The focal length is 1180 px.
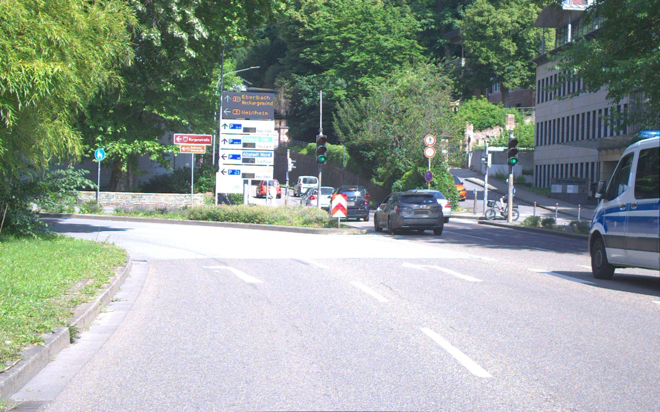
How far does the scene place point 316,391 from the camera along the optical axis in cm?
862

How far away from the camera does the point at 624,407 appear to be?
26.6 ft

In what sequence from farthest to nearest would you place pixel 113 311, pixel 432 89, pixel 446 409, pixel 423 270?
pixel 432 89 > pixel 423 270 > pixel 113 311 > pixel 446 409

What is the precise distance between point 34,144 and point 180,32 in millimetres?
11984

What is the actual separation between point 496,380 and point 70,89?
1472 centimetres

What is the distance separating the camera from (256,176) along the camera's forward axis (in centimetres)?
4605

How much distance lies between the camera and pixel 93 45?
85.8ft

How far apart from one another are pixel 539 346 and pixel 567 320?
2.39 metres

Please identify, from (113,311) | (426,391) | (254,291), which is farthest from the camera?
(254,291)

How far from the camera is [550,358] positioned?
10.3m

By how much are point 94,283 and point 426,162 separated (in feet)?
158

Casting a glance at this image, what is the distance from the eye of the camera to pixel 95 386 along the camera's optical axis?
8.69m

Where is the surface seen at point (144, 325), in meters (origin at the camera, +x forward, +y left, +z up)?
(12.57, 1.96, -1.32)

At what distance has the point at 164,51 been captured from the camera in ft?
119

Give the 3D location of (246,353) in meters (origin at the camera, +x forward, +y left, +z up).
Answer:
(10.45, 0.72, -1.34)

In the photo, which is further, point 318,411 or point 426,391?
point 426,391

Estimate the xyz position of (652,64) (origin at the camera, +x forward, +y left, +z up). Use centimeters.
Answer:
(2830, -781, 328)

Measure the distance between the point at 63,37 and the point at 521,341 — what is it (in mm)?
14042

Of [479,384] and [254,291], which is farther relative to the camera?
[254,291]

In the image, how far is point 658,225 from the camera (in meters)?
17.4

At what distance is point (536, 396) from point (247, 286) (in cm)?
936

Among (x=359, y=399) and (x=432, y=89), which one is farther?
(x=432, y=89)

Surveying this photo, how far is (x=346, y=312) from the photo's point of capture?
46.0ft
